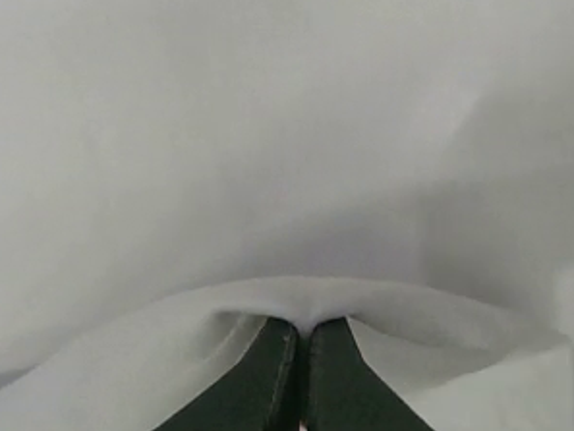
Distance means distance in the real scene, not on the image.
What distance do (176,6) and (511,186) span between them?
0.350ft

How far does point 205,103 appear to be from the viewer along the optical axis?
0.221 metres

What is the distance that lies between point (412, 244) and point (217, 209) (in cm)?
5.9

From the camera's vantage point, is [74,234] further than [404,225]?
Yes

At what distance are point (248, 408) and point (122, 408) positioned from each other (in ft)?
0.511

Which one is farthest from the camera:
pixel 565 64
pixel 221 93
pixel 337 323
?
pixel 221 93

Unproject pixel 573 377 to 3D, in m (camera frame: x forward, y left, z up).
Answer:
(0.214, -0.083, -0.047)

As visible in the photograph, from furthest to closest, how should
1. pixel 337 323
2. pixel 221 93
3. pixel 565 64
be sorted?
1. pixel 221 93
2. pixel 565 64
3. pixel 337 323

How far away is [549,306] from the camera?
0.698 feet

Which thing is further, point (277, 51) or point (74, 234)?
point (74, 234)

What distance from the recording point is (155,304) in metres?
0.238

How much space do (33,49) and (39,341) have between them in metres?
0.092

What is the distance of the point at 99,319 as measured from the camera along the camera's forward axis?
9.62 inches

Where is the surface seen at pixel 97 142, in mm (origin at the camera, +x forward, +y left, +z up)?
(231, 56, 22)

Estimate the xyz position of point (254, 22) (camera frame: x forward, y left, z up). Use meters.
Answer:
(0.213, 0.009, 0.054)

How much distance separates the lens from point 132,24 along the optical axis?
0.725 ft

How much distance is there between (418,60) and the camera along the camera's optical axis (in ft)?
0.675

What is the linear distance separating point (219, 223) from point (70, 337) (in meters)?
0.064

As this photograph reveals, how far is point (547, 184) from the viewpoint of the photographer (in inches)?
8.09

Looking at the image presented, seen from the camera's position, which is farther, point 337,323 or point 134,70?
point 134,70

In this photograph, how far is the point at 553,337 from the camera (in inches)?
8.39

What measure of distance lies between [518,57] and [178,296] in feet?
0.399

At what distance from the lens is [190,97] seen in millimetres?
222
